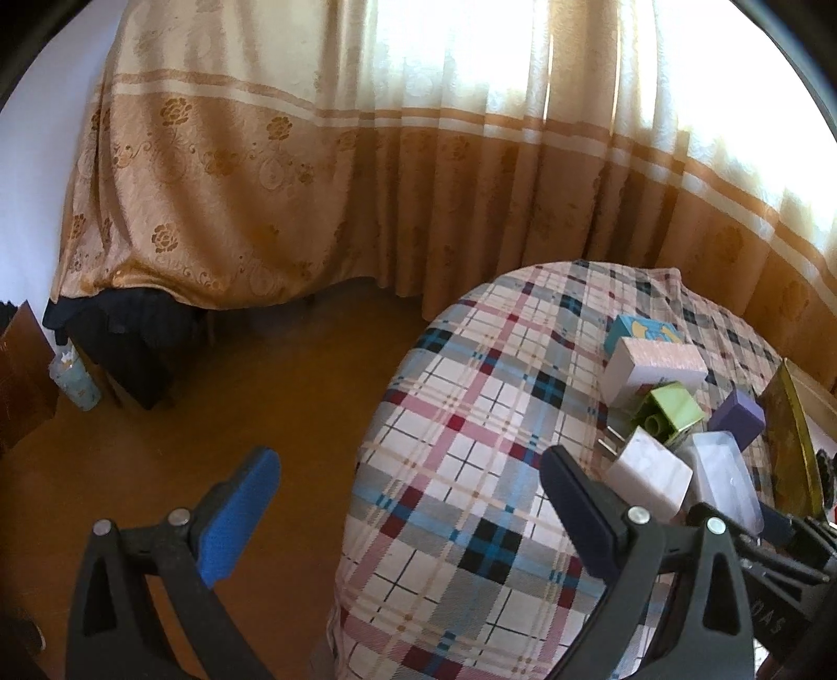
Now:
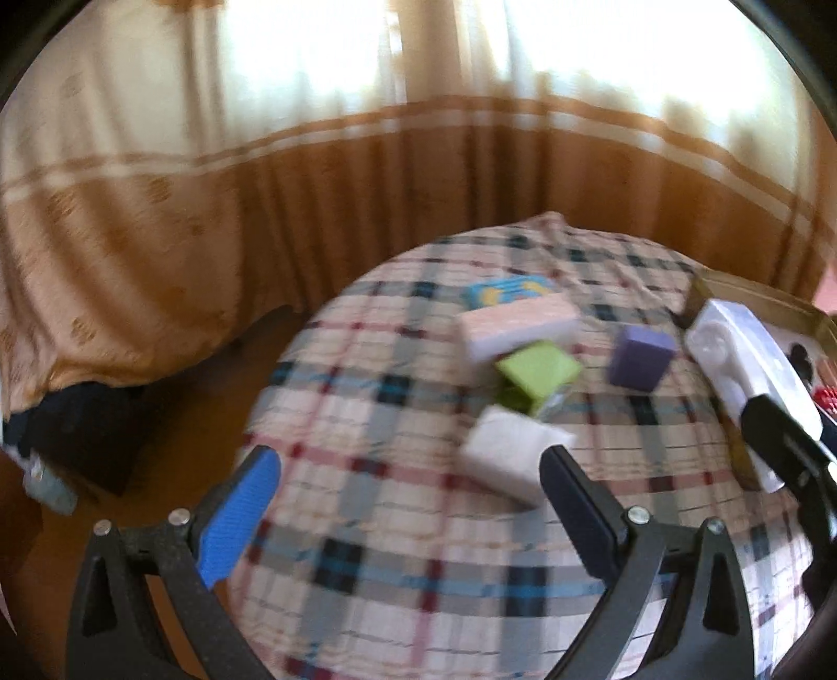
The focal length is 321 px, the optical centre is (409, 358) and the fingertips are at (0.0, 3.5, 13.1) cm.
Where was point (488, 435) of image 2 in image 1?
[636, 452]
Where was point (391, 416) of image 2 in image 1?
[547, 414]
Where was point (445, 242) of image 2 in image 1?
[585, 266]
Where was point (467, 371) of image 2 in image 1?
[613, 391]
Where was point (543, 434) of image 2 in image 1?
[676, 464]
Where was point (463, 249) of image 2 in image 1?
[601, 278]
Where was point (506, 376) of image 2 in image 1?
[656, 405]
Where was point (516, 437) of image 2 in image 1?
[657, 460]
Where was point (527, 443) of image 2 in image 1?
[665, 468]
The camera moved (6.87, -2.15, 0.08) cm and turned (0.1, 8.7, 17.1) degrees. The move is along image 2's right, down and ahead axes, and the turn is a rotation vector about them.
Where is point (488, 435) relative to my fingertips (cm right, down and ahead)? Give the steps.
Match in image 1: (636, 452)
Lens distortion: too large to triangulate
Depth: about 14.7 cm
Right of the camera: about 3.8 cm
Down from the camera: about 3.7 cm
Offset = (right, down, depth) - fingertips = (3.8, 3.7, 14.7) - (0.0, 3.5, 13.1) = (3.8, 0.2, 1.6) cm
Would the fingertips close on that exact spot? maybe
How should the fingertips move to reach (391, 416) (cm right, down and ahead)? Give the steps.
Match in image 1: (547, 414)
Lens distortion: too large to triangulate
Depth: about 17.9 cm
Right of the camera = (x - centre x) * depth / focal length = (391 - 409) * 17.9 / 321 = -1.0 cm
Down from the camera = (y - centre y) * depth / focal length = (416 - 358) * 17.9 / 321 = 3.2 cm
Offset = (right, down, depth) - fingertips = (-1.0, 3.2, 17.9) - (0.0, 3.5, 13.1) = (-1.0, -0.3, 4.8) cm
Would the fingertips close on that exact spot? no
